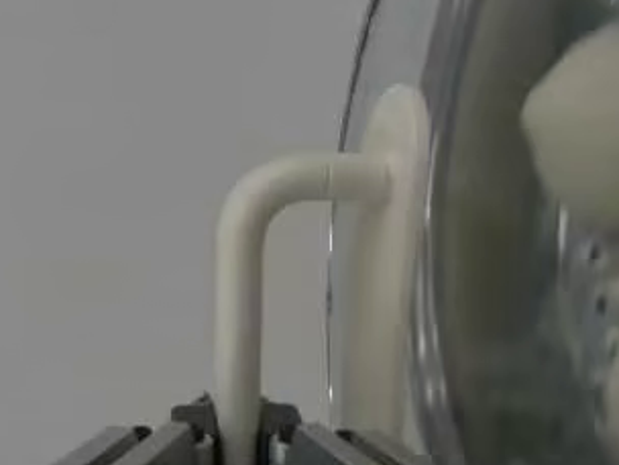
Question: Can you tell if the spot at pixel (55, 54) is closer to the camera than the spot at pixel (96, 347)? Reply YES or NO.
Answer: YES.

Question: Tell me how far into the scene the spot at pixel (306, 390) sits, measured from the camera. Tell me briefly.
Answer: That's 58 centimetres.

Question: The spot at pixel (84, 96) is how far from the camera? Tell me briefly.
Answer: 49 centimetres from the camera.

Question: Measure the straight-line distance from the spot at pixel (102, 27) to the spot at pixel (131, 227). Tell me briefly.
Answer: I'd say 15 centimetres.

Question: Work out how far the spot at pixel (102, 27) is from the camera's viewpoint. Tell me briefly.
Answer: I'd estimate 47 centimetres.

